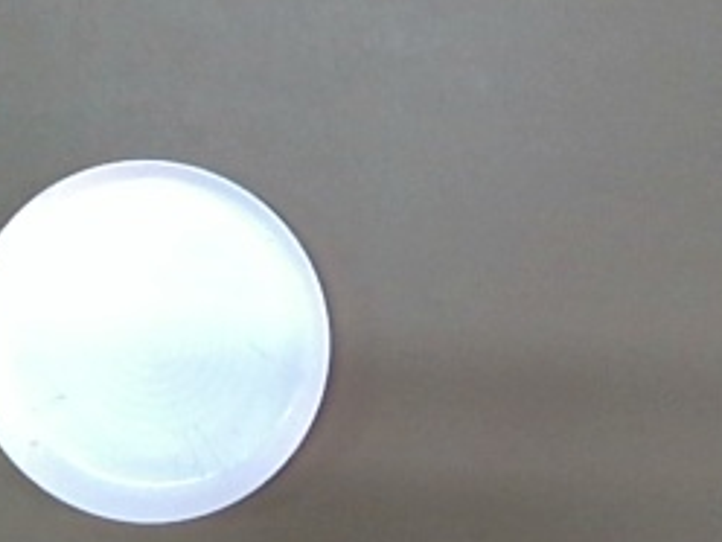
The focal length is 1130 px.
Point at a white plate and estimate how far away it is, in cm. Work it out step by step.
Location: (144, 313)
Edge pixels: (147, 161), (147, 523)
Size in pixels = 523 - 161 = 362 px
Real size ≈ 18.5 cm
Depth = focal length × real size / size in pixels = 1130 × 18.5 / 362 = 57.7 cm
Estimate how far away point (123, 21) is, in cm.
57.7
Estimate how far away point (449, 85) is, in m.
0.573
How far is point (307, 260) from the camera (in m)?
0.565
